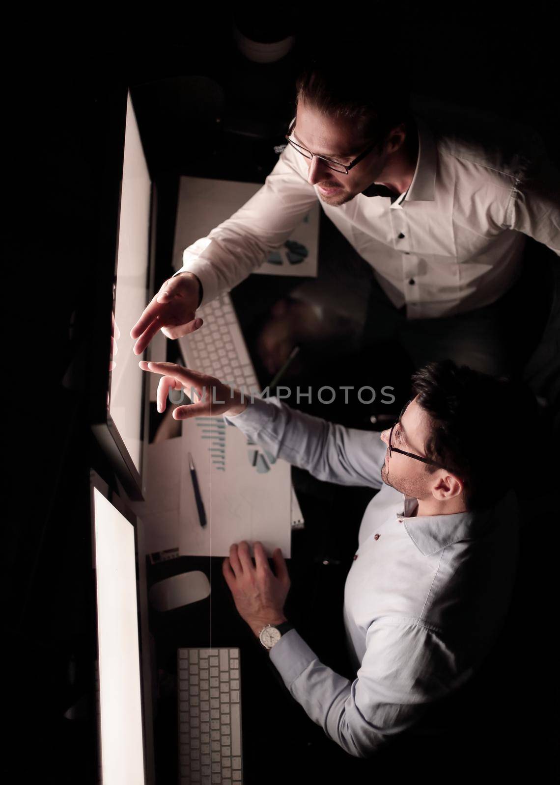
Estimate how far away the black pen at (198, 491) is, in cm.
121.6
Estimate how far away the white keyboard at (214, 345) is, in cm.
132.0
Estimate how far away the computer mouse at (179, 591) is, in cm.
115.6
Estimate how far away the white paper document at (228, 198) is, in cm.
142.9
